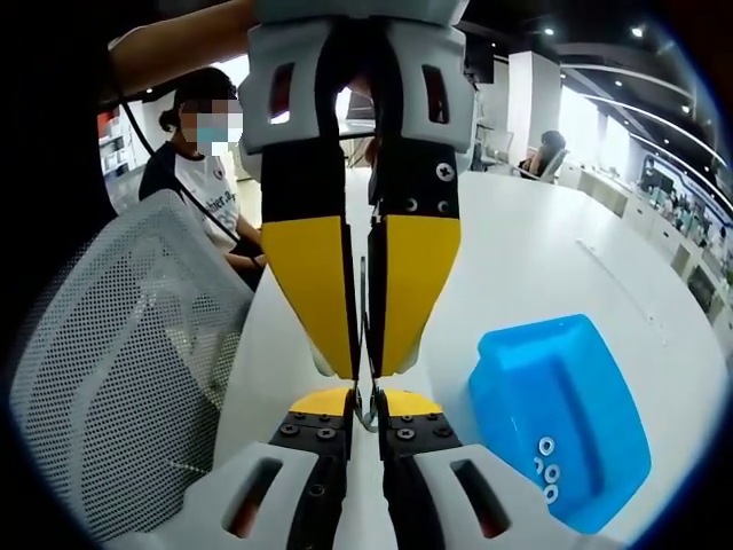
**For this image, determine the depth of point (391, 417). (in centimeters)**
about 8.0 cm

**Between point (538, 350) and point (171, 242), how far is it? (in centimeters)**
about 34.5 cm

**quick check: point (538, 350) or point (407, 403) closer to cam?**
point (407, 403)

